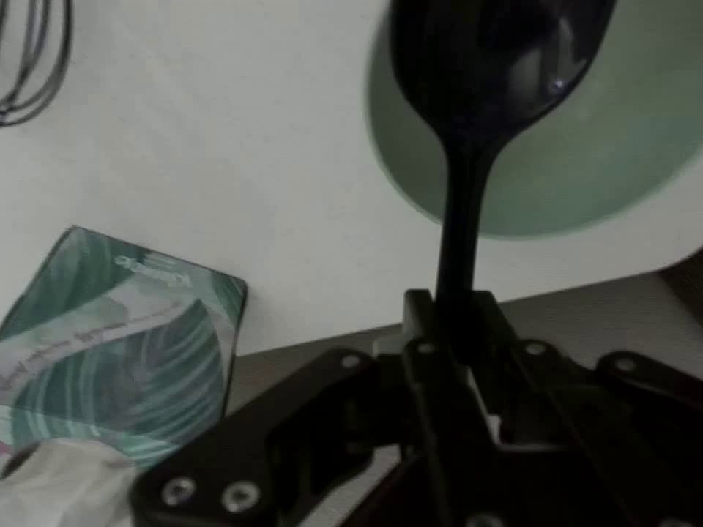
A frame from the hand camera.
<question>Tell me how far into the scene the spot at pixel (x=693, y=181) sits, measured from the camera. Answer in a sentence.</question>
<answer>Relative to the camera, the spot at pixel (x=693, y=181) sits at a depth of 319 millimeters.</answer>
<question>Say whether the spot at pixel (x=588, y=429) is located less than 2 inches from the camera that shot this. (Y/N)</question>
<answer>N</answer>
